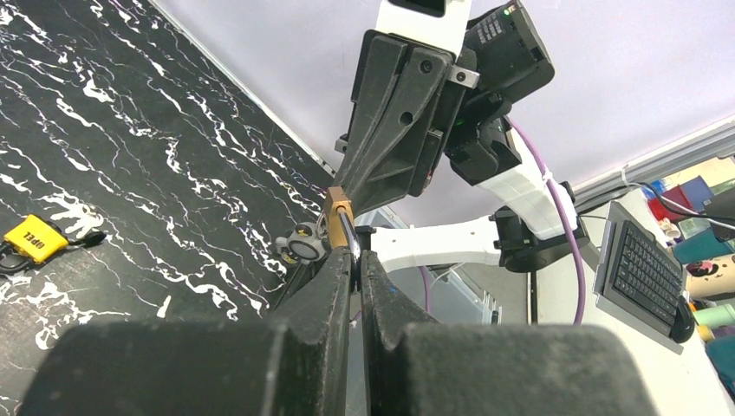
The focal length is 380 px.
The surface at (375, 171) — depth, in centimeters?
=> 24.2 centimeters.
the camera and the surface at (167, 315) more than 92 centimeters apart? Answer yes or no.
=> No.
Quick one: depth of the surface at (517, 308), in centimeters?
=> 272.7 centimeters.
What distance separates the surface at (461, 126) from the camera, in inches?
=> 13.4 inches.
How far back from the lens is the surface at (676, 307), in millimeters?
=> 800 millimeters.
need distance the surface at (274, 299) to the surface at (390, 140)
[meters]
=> 0.456 meters.
